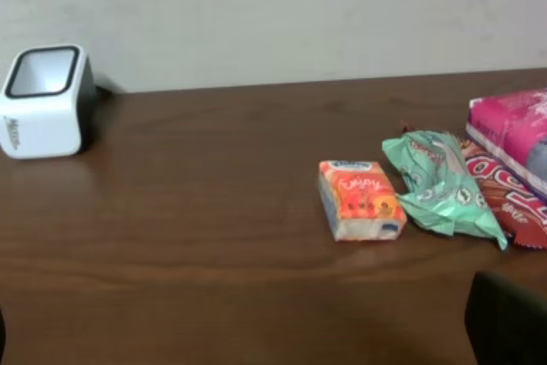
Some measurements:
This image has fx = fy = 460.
How far laterally do the gripper fingers have to travel to be aligned with the red wrapper at <524, 220>?
Options: 212 millimetres to the right | 212 millimetres to the left
212 millimetres to the right
What lateral correction lines the TCP up with the green packet at <441, 185>?
Options: 163 millimetres to the right | 163 millimetres to the left
163 millimetres to the right
Please find the distance between the scanner at <40, 102> and the gripper's fingertips.
Options: 828 millimetres | 423 millimetres
423 millimetres
